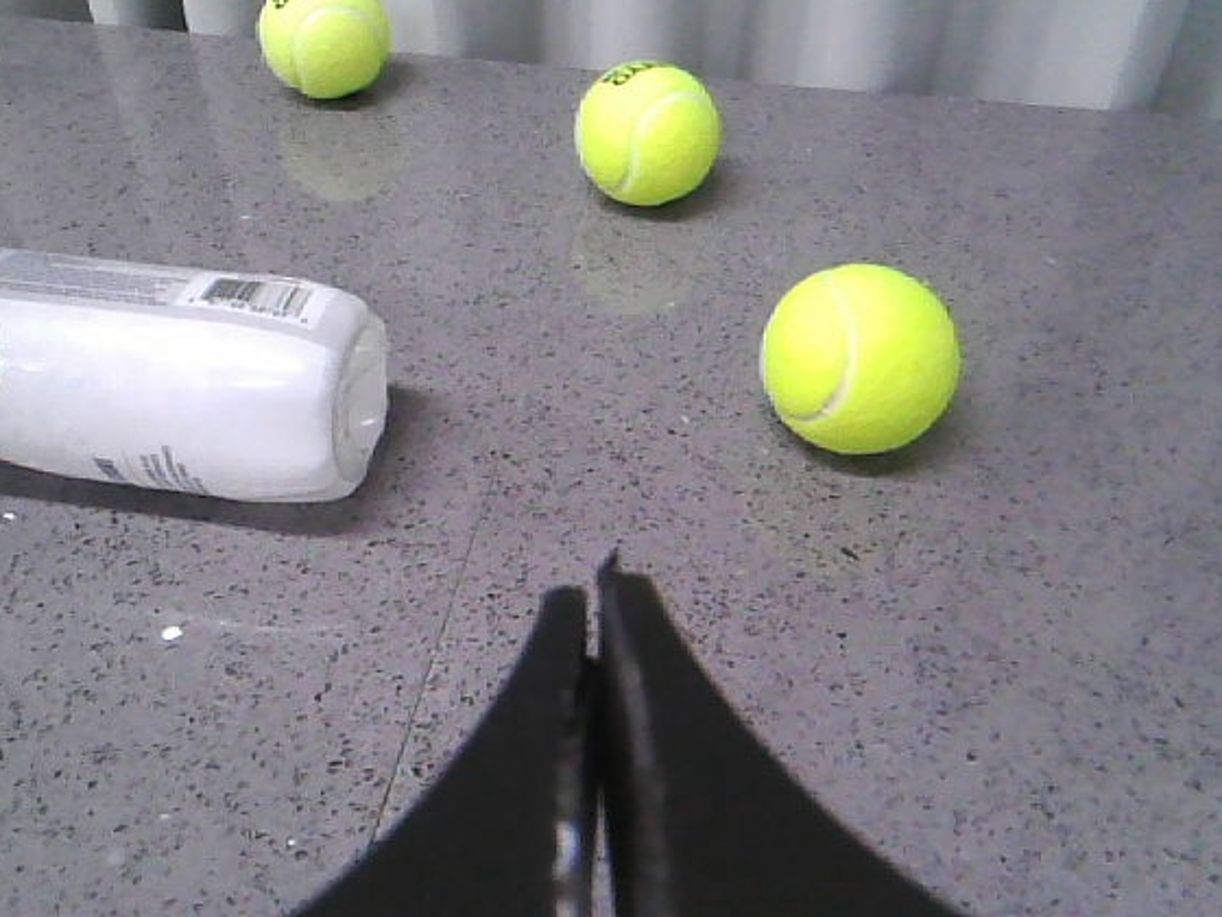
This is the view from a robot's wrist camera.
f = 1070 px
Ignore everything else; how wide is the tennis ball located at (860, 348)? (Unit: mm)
~66 millimetres.

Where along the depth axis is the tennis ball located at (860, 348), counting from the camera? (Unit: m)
~0.352 metres.

